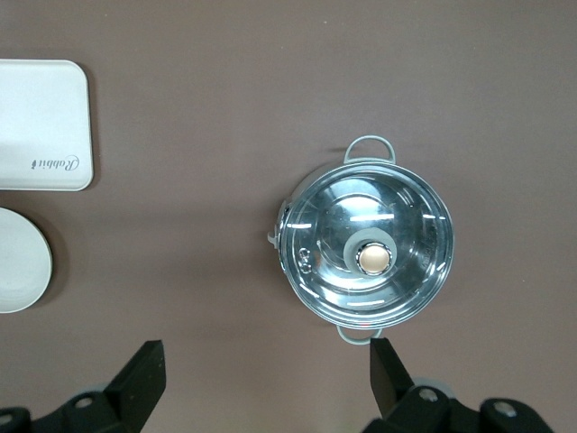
Prompt: Does the pot at <369, 253> sit on the left-hand side of the gripper in this picture? Answer yes or no.
Response: No.

Prompt: I need the approach-axis distance from the fingertips to the pot at <369, 253>.
Response: Roughly 273 mm.

